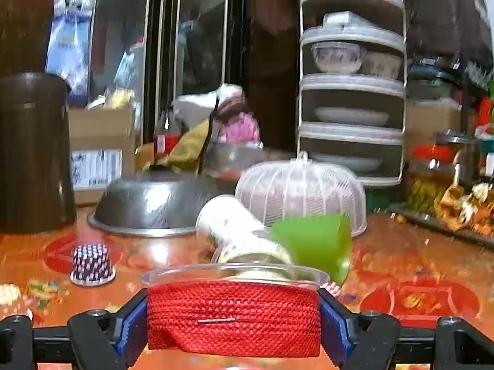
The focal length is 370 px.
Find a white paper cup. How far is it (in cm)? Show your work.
Location: (223, 221)
Edges: (213, 240), (245, 207)
Apparent size = sqrt((245 - 213)^2 + (240 - 207)^2) = 46 px
True size ≈ 5.6 cm
Distance from the camera = focal length * true size / apparent size = 370 * 5.6 / 46 = 45.0 cm
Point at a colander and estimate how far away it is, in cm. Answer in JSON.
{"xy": [275, 190], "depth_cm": 52.3}
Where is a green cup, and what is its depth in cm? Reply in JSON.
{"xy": [318, 241], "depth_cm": 35.7}
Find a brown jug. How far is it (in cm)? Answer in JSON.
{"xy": [27, 175], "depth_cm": 50.9}
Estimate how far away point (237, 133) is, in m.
0.81
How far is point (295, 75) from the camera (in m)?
1.55
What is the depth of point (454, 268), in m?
0.41
